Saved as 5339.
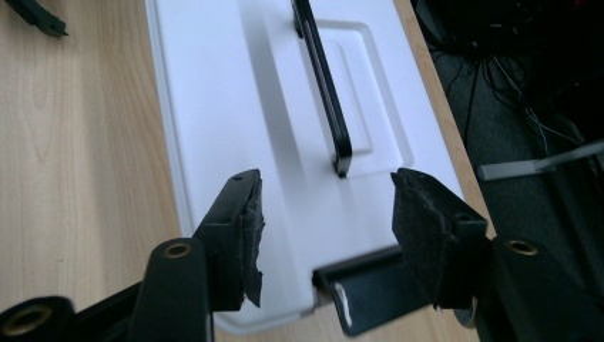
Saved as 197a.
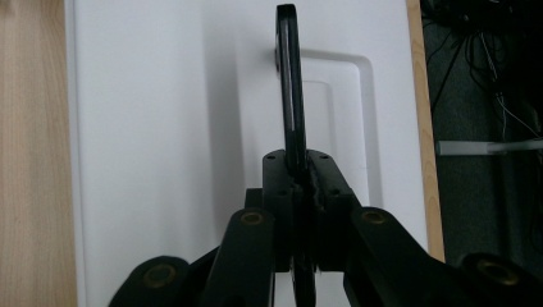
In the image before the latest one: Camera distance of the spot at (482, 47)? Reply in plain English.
144.8 cm from the camera.
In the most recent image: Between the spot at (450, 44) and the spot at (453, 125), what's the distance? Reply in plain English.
~40.1 cm
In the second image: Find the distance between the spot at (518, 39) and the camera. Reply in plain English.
149.7 cm, roughly.
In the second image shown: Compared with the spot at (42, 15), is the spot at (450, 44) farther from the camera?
yes
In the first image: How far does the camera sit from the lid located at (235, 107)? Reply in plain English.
18.9 cm from the camera.
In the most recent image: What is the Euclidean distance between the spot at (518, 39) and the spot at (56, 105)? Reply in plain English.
~205.7 cm
